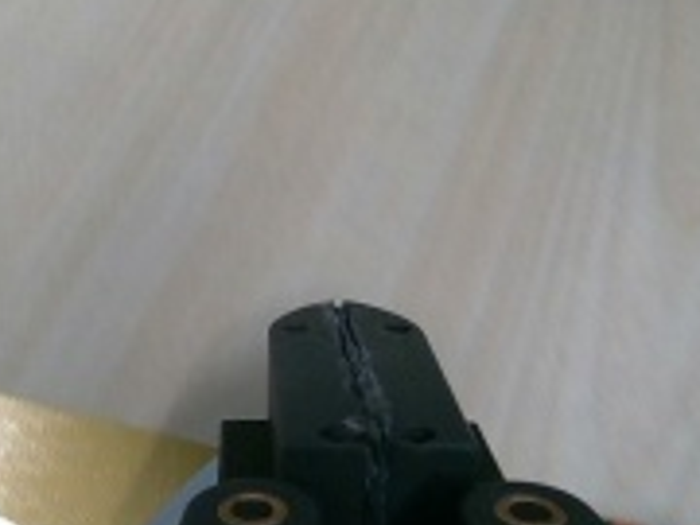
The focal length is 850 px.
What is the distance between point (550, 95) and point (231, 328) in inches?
2.57

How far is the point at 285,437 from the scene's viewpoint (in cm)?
7.6

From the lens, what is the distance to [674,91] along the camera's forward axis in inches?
5.76

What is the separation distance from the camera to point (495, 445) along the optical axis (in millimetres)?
117

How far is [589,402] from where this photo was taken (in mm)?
122

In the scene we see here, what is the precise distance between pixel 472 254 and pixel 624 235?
0.024m

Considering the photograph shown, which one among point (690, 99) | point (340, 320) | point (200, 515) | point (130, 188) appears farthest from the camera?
point (690, 99)

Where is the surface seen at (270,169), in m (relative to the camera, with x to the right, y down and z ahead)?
(-0.012, -0.014, 0.128)

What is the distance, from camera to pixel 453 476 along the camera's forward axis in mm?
77

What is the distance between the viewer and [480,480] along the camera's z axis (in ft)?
0.257

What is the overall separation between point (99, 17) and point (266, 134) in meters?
0.033

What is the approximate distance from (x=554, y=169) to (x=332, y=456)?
7.6 cm

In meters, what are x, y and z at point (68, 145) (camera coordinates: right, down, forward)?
(-0.042, -0.017, 0.123)

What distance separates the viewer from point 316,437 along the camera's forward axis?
0.250 feet

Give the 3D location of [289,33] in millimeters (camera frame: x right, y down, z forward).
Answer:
(-10, -37, 138)

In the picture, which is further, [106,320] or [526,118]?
[526,118]

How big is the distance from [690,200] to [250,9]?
0.248 feet

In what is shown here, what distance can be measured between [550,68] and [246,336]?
0.224 feet

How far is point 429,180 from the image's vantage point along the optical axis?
5.18 inches

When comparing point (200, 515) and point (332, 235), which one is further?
point (332, 235)

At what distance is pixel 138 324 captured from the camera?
114 millimetres

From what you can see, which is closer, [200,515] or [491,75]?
[200,515]

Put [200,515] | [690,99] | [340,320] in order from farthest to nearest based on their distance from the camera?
[690,99]
[340,320]
[200,515]
